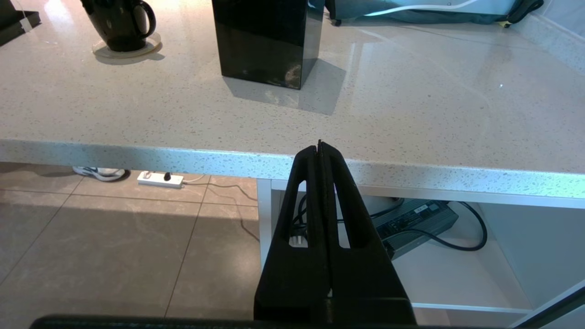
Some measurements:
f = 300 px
what depth is the spot at 443,260 at
Give it in millimetres. Roughly is fine. Answer in JSON.
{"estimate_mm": 675}
What's the depth of the spot at 395,62 in this frame? Give it in millimetres. Roughly is fine. Answer in JSON.
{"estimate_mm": 497}
Depth estimate for the spot at 101,84, please. Give it in millimetres. Roughly is fine. Answer in JSON.
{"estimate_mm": 403}
How much distance separates the camera from the spot at 198,260? Give it in millimetres. Roughly is fine. Answer in JSON.
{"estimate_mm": 1025}
The spot at 61,278 is how far from the camera? Give it in millimetres. Roughly is fine. Answer in JSON.
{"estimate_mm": 974}
